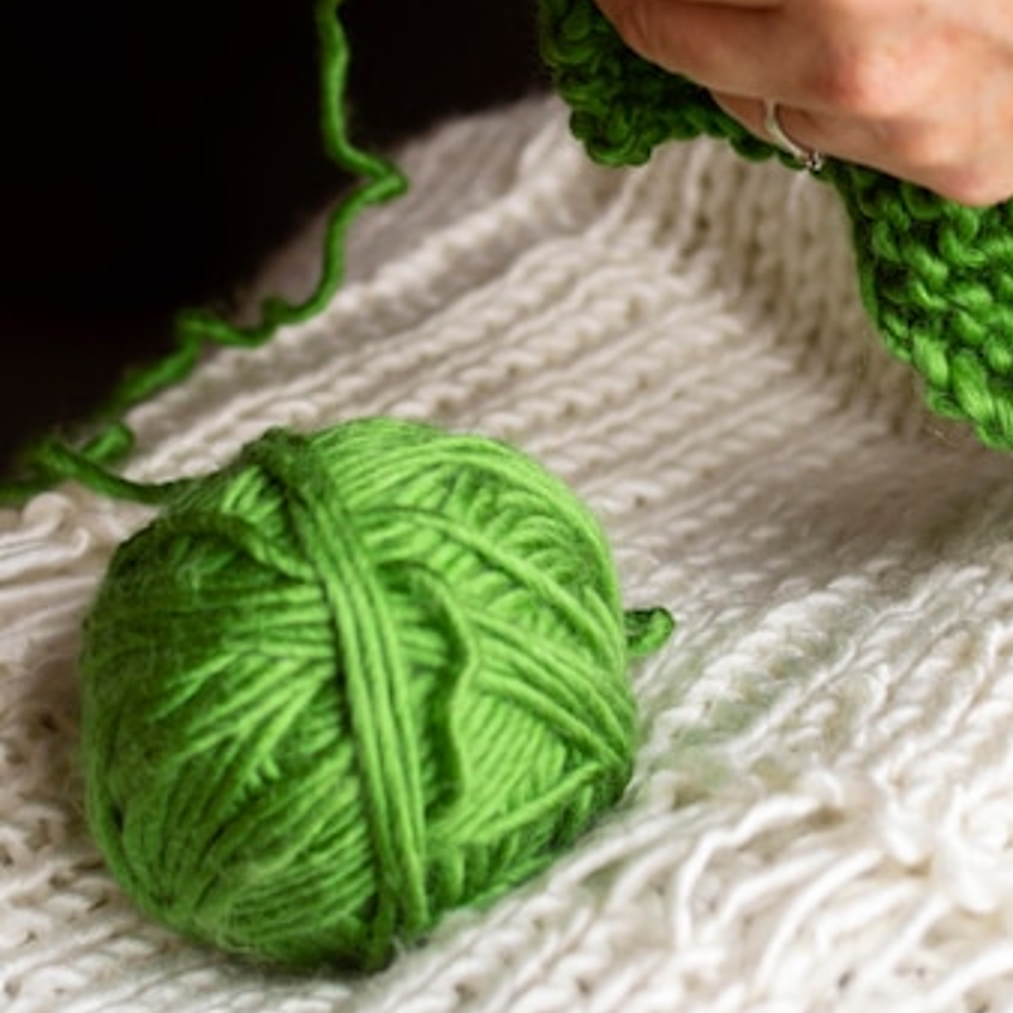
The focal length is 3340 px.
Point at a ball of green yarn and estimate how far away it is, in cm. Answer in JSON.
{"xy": [352, 690], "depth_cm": 50.6}
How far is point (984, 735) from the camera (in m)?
0.53
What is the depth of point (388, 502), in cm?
52.5
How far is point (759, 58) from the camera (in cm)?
51.4
